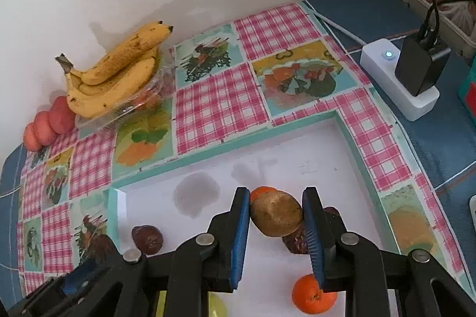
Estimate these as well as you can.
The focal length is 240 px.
Q1. If the robot was trying to centre the orange at <310, 298>, did its aim overshoot to the left?
A1. yes

Q2. Hauling the green fruit at <217, 307> over to the orange at <310, 298>, which side of the green fruit at <217, 307> is the trailing side, right or left?
A2. left

